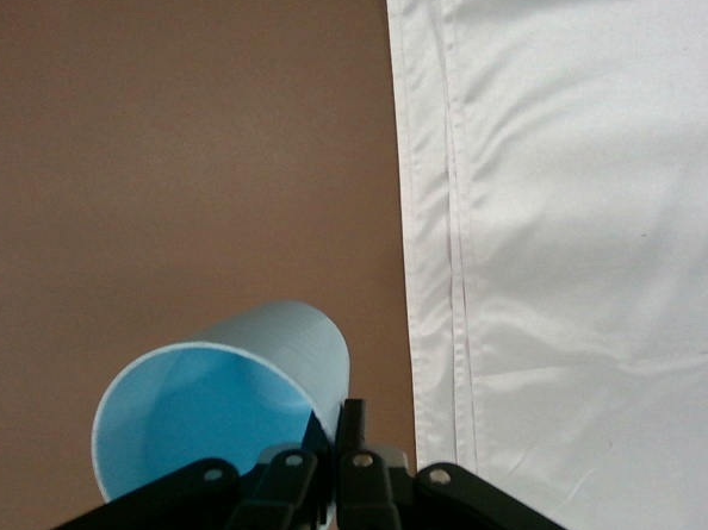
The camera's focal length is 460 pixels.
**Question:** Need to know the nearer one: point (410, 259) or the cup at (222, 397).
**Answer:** the cup at (222, 397)

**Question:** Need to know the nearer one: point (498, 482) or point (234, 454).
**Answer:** point (234, 454)

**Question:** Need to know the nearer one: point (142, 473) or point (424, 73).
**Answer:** point (142, 473)

